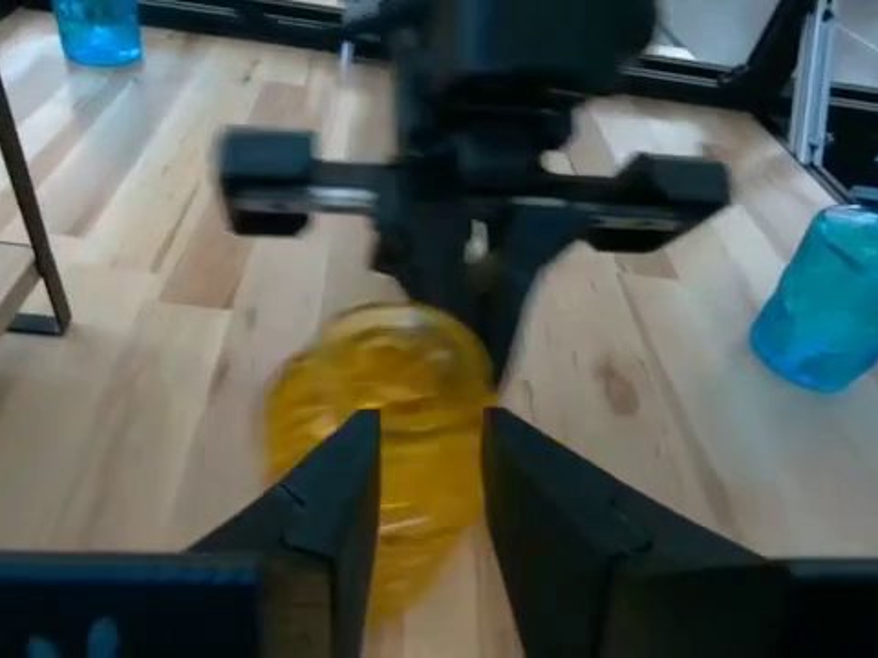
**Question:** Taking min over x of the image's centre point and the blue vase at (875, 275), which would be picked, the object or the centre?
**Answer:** The centre.

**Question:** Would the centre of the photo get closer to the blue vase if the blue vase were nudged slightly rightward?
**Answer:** No.

